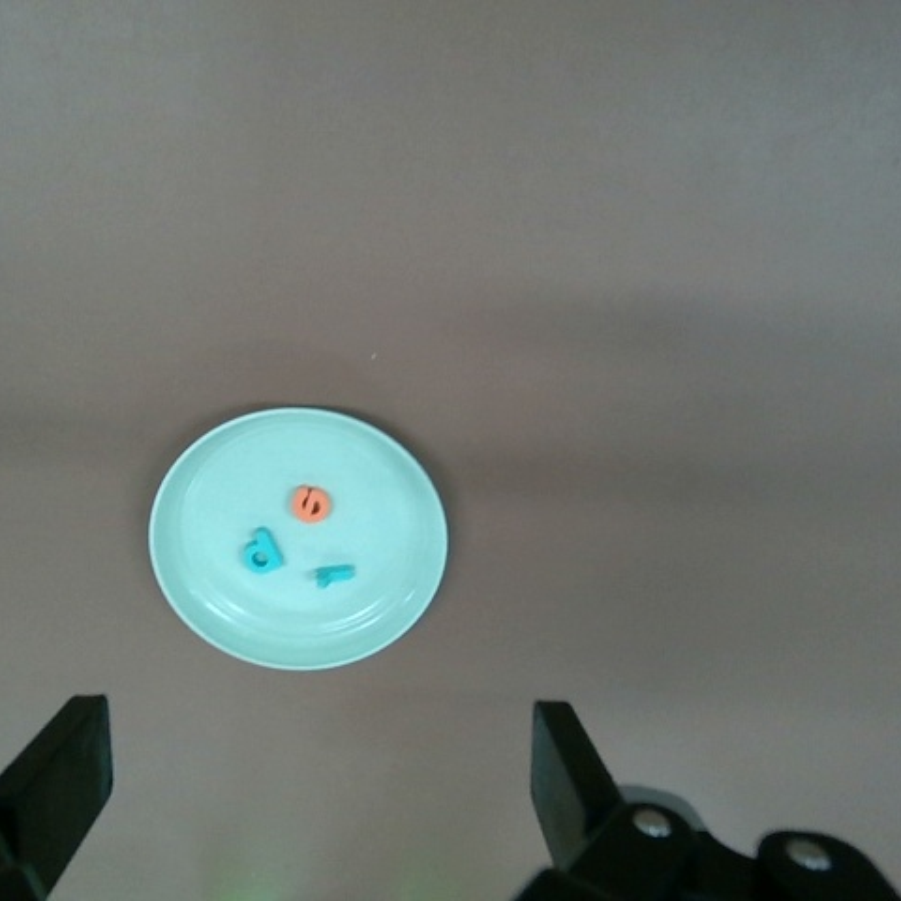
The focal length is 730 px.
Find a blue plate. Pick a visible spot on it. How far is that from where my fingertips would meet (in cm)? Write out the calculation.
Where the fingertips would meet: pixel (328, 718), depth ≈ 16.4 cm
Blue plate: pixel (299, 526), depth ≈ 50.2 cm
Forward = object depth − fingertip depth = 50.2 − 16.4 = 33.8 cm
Right of the fingertips ≈ -4.2 cm
Down from the fingertips ≈ -0.9 cm
Distance = √(forward² + right² + down²) = √(33.8² + (-4.2)² + (-0.9)²) = 34.1 cm
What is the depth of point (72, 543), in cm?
51.1
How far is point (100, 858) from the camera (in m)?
0.624
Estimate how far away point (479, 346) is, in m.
0.461
